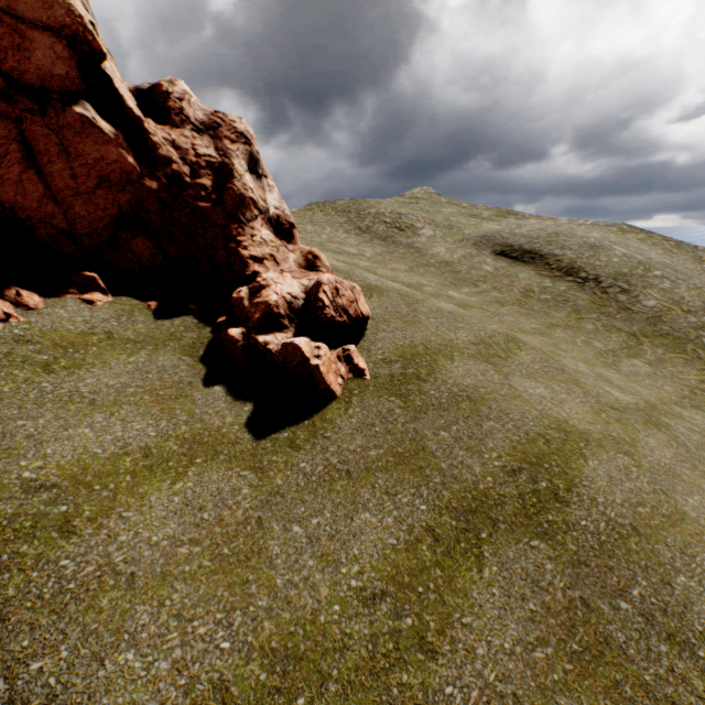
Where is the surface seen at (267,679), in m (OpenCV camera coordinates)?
(-0.88, 3.36, 3.63)

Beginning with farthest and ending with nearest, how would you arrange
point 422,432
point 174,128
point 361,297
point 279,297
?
1. point 174,128
2. point 361,297
3. point 279,297
4. point 422,432

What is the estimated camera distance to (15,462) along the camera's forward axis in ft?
15.4

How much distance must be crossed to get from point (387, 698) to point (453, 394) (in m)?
4.75

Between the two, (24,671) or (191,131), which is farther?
(191,131)

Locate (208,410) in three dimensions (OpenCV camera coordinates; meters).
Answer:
(-2.56, 1.03, 6.27)

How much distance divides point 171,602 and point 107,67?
10.5 metres

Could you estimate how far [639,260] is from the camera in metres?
24.2

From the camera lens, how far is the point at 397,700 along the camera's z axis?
145 inches

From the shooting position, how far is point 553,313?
66.1 feet

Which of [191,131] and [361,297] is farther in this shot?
[191,131]

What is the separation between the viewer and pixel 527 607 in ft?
14.6

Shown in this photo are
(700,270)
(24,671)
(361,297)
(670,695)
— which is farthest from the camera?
(700,270)

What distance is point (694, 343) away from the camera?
17219 mm

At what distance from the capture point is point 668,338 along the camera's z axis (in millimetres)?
17656

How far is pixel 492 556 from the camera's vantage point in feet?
16.1

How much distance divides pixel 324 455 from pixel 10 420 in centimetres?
459

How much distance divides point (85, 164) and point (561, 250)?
2792 centimetres

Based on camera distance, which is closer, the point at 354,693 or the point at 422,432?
the point at 354,693

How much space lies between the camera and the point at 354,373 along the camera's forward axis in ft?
23.9

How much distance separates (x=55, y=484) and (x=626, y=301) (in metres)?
25.7

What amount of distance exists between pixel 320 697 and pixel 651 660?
3.85 meters

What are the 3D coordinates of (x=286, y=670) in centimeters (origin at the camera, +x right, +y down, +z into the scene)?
(-69, 335, 371)
